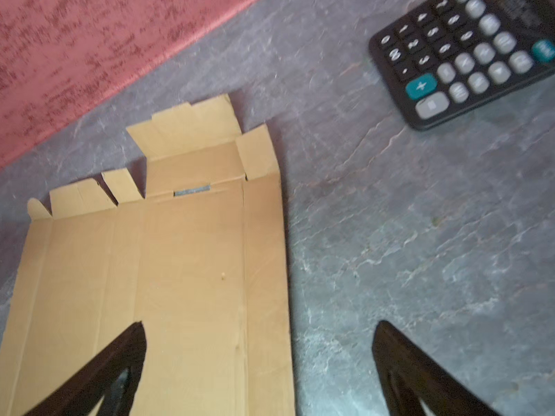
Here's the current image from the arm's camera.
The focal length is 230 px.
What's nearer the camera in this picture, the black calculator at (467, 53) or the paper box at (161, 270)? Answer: The black calculator.
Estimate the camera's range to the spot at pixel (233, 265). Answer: 25.9 cm.
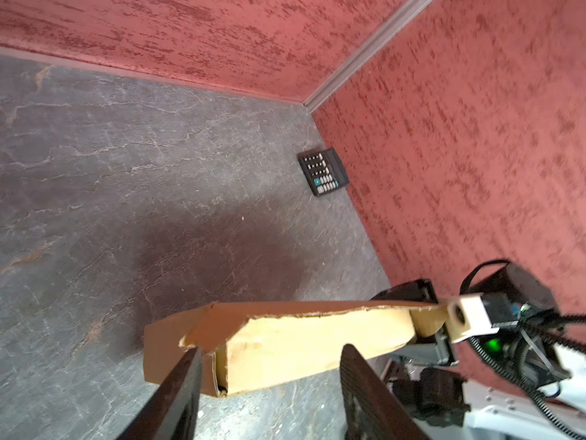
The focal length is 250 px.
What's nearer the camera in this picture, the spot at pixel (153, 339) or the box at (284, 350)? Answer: The box at (284, 350).
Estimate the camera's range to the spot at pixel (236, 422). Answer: 33.6 cm.
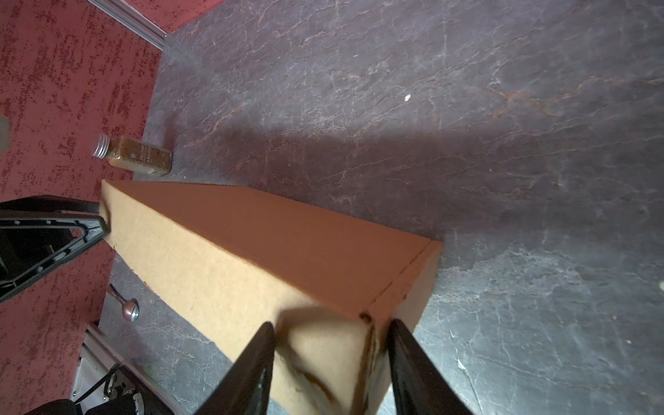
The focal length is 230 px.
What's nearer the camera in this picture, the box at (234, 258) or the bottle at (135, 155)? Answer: The box.
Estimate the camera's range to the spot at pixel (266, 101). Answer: 37.8 cm.
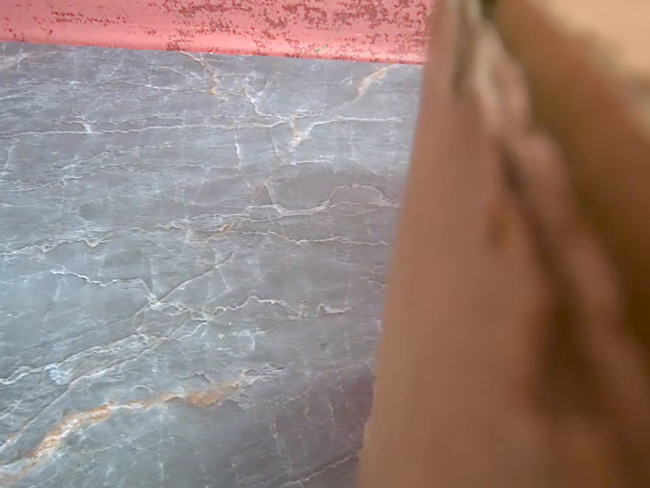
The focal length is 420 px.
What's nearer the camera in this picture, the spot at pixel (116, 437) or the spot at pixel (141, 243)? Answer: The spot at pixel (116, 437).
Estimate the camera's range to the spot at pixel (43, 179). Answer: 25.9 cm.
